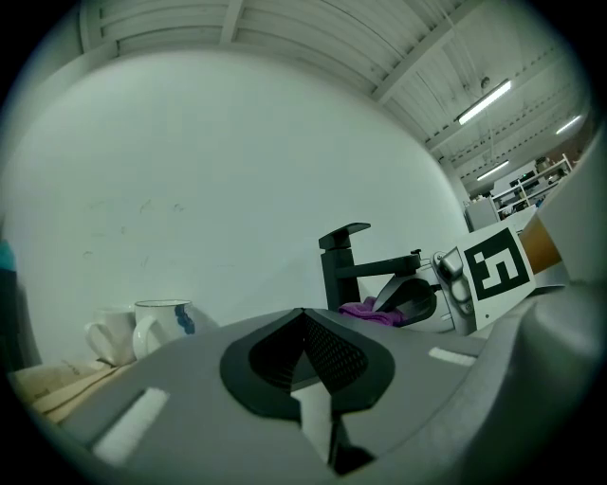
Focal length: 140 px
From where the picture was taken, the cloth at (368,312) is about 6.4 inches away.
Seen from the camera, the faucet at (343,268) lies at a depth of 8.1 inches.
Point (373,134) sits 25.3 inches from the camera.
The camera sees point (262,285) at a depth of 9.2 inches.
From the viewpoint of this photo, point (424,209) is 25.3 inches away.
